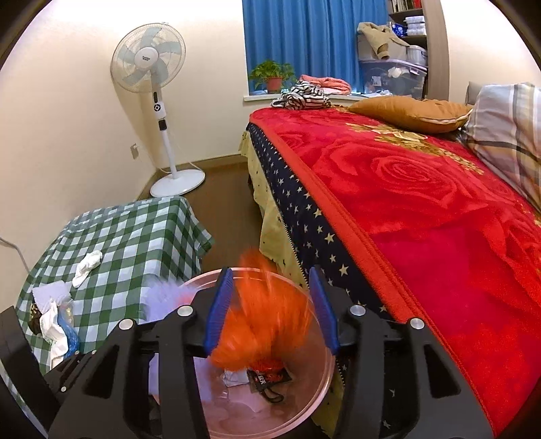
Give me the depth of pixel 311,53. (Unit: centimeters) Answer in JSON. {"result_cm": 155.1}
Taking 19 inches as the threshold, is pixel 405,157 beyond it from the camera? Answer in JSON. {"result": false}
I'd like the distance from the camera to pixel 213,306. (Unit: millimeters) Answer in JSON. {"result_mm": 83}
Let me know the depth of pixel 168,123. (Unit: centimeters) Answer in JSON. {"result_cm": 120.8}
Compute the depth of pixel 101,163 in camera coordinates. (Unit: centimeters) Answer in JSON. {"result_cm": 71.4}
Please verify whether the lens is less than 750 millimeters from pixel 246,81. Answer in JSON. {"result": false}
